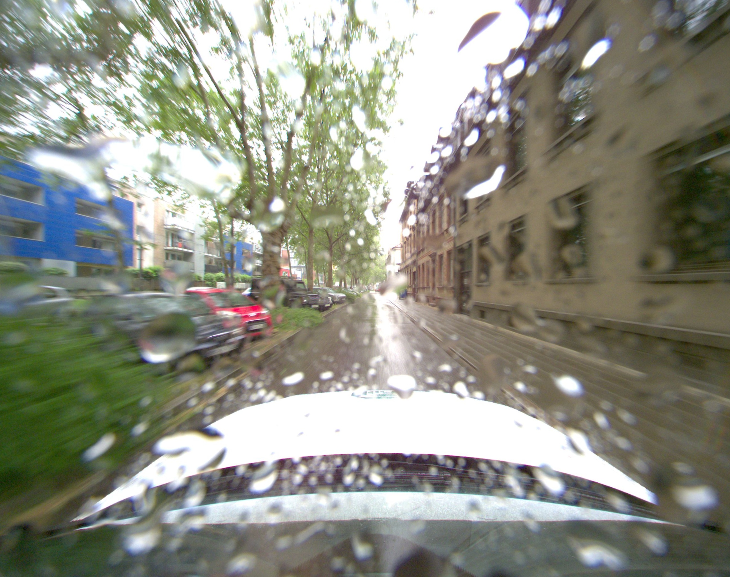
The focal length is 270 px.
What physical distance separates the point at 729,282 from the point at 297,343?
27.4ft

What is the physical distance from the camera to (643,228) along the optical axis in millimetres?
4459

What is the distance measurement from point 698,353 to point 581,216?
3415mm

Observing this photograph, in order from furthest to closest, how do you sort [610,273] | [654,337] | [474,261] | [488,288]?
[474,261] > [488,288] > [610,273] > [654,337]

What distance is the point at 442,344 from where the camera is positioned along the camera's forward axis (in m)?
7.34

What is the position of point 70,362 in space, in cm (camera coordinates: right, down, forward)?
(-303, 76, 276)

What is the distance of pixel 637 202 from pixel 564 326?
282 cm

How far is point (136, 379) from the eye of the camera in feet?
10.1

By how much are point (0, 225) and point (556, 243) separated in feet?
114

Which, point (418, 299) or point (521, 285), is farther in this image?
point (418, 299)

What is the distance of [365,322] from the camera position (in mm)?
12234

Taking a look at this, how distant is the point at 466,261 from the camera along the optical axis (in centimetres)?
1430

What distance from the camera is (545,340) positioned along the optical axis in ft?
22.9

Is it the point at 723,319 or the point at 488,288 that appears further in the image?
the point at 488,288

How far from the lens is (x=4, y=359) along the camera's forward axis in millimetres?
2679

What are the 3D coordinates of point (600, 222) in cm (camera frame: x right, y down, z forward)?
(448, -123, 532)

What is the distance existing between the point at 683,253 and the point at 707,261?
15.2 inches

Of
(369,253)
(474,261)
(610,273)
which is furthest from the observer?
(369,253)

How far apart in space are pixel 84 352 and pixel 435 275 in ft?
60.7

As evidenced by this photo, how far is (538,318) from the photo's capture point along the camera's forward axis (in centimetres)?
732

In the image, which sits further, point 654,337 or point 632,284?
point 632,284

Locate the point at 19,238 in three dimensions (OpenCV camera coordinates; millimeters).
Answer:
(-27414, -3747, 21363)

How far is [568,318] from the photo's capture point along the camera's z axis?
6.07 meters
